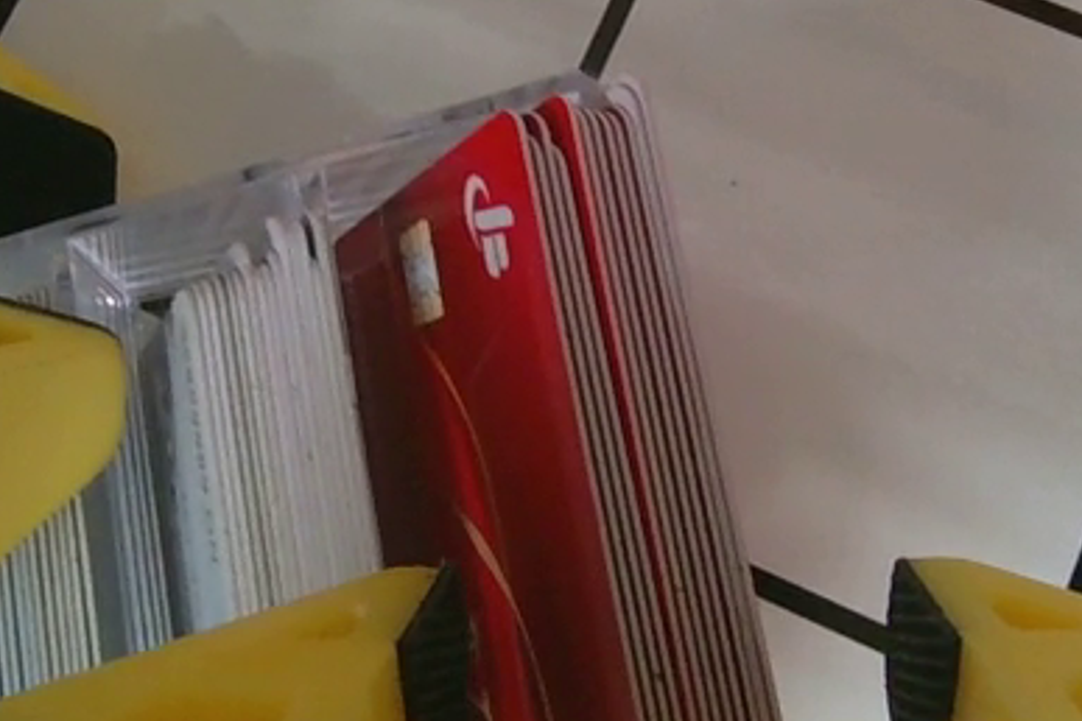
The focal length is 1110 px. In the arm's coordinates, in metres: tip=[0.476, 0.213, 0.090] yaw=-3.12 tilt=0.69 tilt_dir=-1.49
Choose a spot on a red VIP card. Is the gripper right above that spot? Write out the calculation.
Red VIP card: pixel (554, 635)
Spot straight below the gripper: (675, 623)
Offset right in the picture: about -0.011 m
Offset up in the picture: about -0.002 m
Picture right, in the arm's axes = (cos(yaw), sin(yaw)) = (cos(-3.12), sin(-3.12)) = (-1.000, -0.022)
Picture up, in the arm's axes = (-sin(yaw), cos(yaw)) = (0.022, -1.000)
Move = offset right * picture right + offset up * picture up = -0.011 * (-1.000, -0.022) + (-0.002) * (0.022, -1.000) = (0.011, 0.002) m
Target = tip + move = (0.476, 0.213) + (0.011, 0.002) = (0.487, 0.215) m
Length of the move = sqrt(0.011^2 + 0.002^2) = 0.011 m
Lined up (within 0.02 m)? 0.011 < 0.02, so yes
